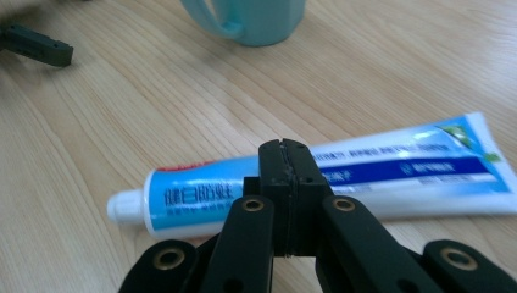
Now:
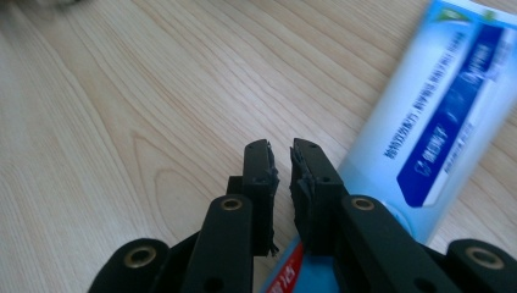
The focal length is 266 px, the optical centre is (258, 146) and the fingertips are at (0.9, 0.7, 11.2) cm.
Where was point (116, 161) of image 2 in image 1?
[97, 221]
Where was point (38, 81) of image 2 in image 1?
[23, 143]
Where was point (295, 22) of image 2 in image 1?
[258, 93]
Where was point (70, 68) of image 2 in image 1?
[55, 131]
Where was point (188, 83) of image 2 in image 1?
[165, 147]
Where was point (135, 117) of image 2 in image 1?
[117, 179]
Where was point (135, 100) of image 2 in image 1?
[117, 162]
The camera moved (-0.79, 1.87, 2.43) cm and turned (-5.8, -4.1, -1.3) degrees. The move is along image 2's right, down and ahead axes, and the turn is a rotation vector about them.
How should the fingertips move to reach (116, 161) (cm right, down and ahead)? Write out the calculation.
Same point in image 1: (97, 221)
Lens distortion: small
Corrected for the turn = (97, 221) rotated by (5.8, 4.1, 1.3) degrees = (124, 187)
Disparity in y = 187 − 161 = 26 px
Pixels from centre = 187 − 146 = 41 px
Depth = (focal length × move down − pixels from centre × move ahead) / disparity = (266 × 1.87 − 41 × 2.43) / 26 = (497.42 − 99.63) / 26 = 397.79 / 26 = 15.3 cm
Right of the camera = (x − centre x) × depth / focal length = (116 − 258) × 15.3 / 266 = -8.2 cm
Down from the camera = (y − centre y) × depth / focal length = (161 − 146) × 15.3 / 266 = 0.9 cm
Offset = (right, down, depth) − fingertips = (-8.2, 0.9, 15.3) − (0.9, 0.7, 11.2) = (-9.1, 0.2, 4.1) cm
Between the fingers? no
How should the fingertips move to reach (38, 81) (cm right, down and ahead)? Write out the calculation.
Same point in image 1: (23, 143)
Lens distortion: small
Corrected for the turn = (23, 143) rotated by (5.8, 4.1, 1.3) degrees = (54, 112)
Disparity in y = 112 − 81 = 31 px
Pixels from centre = 112 − 146 = -34 px
Depth = (focal length × move down − pixels from centre × move ahead) / disparity = (266 × 1.87 − (-34) × 2.43) / 31 = (497.42 − (-82.62)) / 31 = 580.04 / 31 = 18.7 cm
Right of the camera = (x − centre x) × depth / focal length = (38 − 258) × 18.7 / 266 = -15.5 cm
Down from the camera = (y − centre y) × depth / focal length = (81 − 146) × 18.7 / 266 = -4.6 cm
Offset = (right, down, depth) − fingertips = (-15.5, -4.6, 18.7) − (0.9, 0.7, 11.2) = (-16.4, -5.3, 7.5) cm
Between the fingers? no
